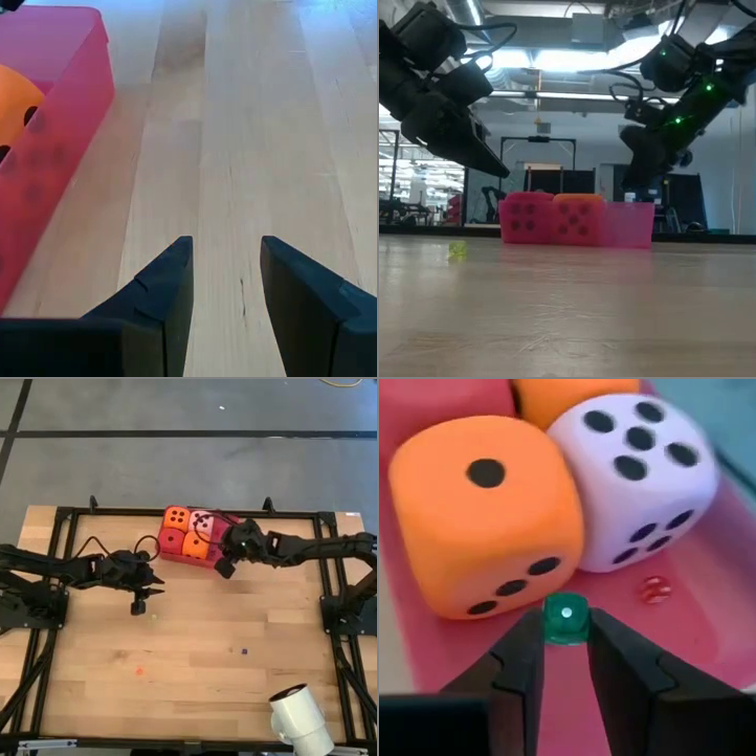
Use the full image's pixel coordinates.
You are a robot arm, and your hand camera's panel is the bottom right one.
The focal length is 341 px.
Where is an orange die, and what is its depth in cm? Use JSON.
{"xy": [486, 515], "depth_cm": 13.9}
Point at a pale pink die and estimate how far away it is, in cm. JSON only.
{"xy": [637, 479], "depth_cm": 16.1}
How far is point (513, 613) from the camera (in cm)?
20.7
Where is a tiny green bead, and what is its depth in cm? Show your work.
Pixel: (566, 622)
Endpoints: (566, 593), (566, 645)
Size in the image = 645 - 593 = 52 px
Physical size ≈ 1.6 cm
Depth = focal length * physical size / size in the image = 341 * 1.6 / 52 = 10.5 cm
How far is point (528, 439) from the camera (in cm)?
16.0
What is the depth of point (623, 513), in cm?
16.5
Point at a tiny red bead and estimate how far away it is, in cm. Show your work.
Pixel: (654, 589)
Endpoints: (637, 589), (671, 589)
Size in the image = 671 - 637 = 34 px
Physical size ≈ 2.2 cm
Depth = focal length * physical size / size in the image = 341 * 2.2 / 34 = 22.1 cm
